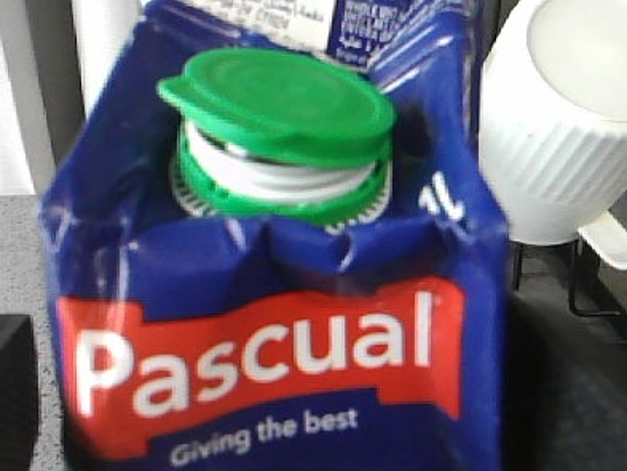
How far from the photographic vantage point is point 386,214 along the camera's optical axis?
10.0 centimetres

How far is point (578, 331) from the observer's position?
9.7cm

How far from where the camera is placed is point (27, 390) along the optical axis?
0.331 ft

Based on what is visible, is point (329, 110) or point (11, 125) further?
point (11, 125)

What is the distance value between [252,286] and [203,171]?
0.02 metres

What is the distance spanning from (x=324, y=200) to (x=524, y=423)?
0.121ft

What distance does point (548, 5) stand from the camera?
30.0cm

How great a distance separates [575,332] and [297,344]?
0.03 m

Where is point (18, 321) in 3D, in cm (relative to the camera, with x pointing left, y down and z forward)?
(3.7, 1.1, 9.9)

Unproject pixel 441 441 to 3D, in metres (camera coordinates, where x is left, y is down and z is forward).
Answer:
(-0.015, 0.024, 0.097)

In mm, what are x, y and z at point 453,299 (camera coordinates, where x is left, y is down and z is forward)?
(-16, 7, 92)

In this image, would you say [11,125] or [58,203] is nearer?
[58,203]

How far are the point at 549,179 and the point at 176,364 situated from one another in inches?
9.88

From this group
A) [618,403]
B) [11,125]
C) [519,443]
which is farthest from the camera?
[11,125]

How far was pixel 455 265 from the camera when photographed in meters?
0.09

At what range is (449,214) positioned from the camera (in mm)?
92

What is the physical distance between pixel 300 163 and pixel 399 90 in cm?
3.0

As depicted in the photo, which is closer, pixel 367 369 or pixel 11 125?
pixel 367 369

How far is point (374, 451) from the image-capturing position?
0.10 metres

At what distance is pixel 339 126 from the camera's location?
96 mm

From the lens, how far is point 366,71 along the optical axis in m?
0.13

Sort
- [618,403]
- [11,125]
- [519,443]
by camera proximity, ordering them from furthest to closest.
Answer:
[11,125]
[519,443]
[618,403]

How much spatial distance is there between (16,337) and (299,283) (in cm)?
3.7
